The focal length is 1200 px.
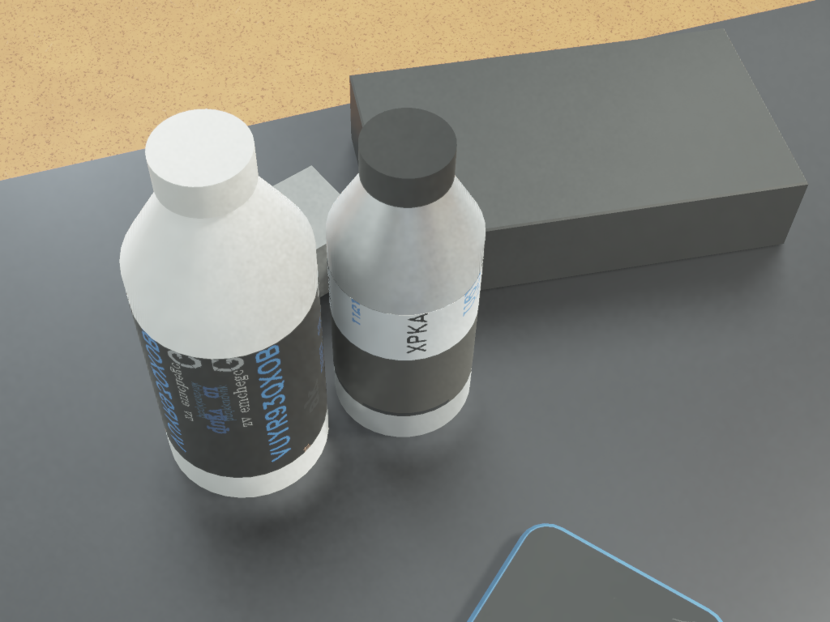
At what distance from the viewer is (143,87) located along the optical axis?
1635mm

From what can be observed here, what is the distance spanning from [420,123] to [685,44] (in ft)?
0.683

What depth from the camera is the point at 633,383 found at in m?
0.467

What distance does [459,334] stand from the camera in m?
0.411

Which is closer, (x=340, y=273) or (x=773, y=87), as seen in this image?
(x=340, y=273)

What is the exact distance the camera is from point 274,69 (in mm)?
1661

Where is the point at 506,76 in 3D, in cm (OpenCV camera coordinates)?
(3.9, -10.1, 51.4)

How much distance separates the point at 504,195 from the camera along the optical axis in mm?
473

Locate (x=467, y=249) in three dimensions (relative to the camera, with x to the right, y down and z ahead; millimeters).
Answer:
(17, -20, 382)

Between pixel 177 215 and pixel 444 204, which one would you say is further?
pixel 444 204

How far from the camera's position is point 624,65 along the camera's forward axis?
0.519m

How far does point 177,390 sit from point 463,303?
9.7 centimetres

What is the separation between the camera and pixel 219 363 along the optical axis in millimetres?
364

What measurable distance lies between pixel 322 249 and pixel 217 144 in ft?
0.452

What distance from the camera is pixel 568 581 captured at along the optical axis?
1.340ft

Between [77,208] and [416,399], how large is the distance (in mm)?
185

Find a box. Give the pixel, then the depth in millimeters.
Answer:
(605, 152), 488 millimeters

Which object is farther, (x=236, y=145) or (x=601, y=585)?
(x=601, y=585)
